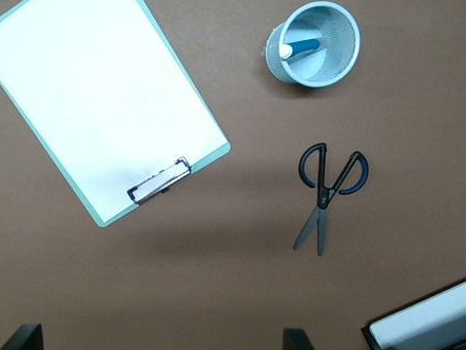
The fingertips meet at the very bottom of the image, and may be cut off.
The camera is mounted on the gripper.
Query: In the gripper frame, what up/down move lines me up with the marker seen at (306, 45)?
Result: Up by 18.9 centimetres.
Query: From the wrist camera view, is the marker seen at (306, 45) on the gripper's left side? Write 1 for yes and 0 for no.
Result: 0
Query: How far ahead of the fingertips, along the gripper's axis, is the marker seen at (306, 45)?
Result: 32.7 centimetres.
